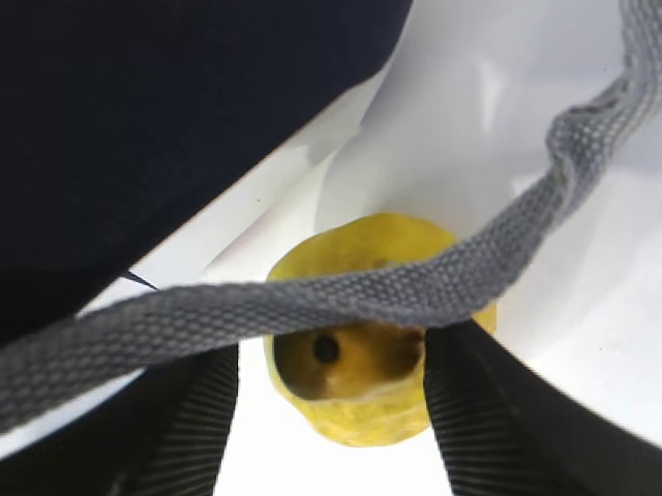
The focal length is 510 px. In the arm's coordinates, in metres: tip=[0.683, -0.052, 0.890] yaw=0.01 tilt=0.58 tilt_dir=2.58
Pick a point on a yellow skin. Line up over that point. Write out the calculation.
Yellow skin: at (357, 369)
Where the gripper would land: (328, 335)
Error right in the picture: about 0.008 m
Error up in the picture: about -0.007 m
Picture right, in the arm's axes = (cos(yaw), sin(yaw)) = (cos(0.01), sin(0.01)) = (1.000, 0.010)
Picture up, in the arm's axes = (-sin(yaw), cos(yaw)) = (-0.010, 1.000)
Move = error right * picture right + error up * picture up = 0.008 * (1.000, 0.010) + (-0.007) * (-0.010, 1.000) = (0.008, -0.007) m
Goal = tip + move = (0.683, -0.052) + (0.008, -0.007) = (0.691, -0.059) m
Distance to move = sqrt(0.008^2 + (-0.007)^2) = 0.011 m
Lined up already (within 0.02 m)? 0.011 < 0.02, so yes
